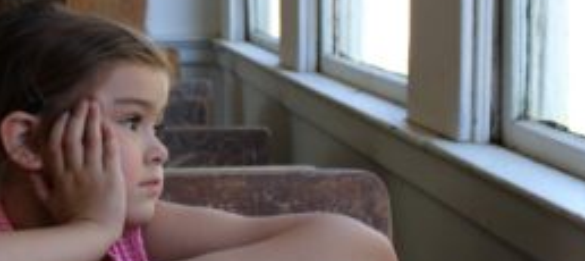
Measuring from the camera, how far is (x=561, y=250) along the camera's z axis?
4.98 ft

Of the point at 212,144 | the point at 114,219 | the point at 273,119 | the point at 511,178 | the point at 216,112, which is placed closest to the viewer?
the point at 114,219

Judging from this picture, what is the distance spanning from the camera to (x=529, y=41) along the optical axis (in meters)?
1.91

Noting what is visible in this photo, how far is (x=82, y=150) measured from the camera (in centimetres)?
127

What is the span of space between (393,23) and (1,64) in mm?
1596

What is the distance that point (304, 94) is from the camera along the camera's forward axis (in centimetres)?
319

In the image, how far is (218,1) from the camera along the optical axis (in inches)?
204

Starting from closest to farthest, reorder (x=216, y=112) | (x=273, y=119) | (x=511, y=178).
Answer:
1. (x=511, y=178)
2. (x=273, y=119)
3. (x=216, y=112)

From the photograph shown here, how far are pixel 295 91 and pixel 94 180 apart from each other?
2099 millimetres

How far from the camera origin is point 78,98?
1313 mm

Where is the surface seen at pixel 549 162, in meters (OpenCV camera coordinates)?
(0.34, 0.04, 1.79)

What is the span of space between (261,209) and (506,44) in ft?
1.50

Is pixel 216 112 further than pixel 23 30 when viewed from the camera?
Yes

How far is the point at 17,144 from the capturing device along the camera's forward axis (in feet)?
4.31

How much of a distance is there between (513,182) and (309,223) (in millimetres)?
427

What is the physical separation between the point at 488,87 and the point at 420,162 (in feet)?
0.66

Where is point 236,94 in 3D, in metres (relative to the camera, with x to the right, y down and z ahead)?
(-0.20, -0.13, 4.63)

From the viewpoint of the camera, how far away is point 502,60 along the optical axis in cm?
195

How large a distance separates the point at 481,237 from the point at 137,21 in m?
2.88

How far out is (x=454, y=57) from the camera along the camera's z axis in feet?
6.50

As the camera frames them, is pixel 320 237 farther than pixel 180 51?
No

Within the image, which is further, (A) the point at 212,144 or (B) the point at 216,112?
(B) the point at 216,112

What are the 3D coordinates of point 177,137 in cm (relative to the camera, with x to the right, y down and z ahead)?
(-23, 1, 257)
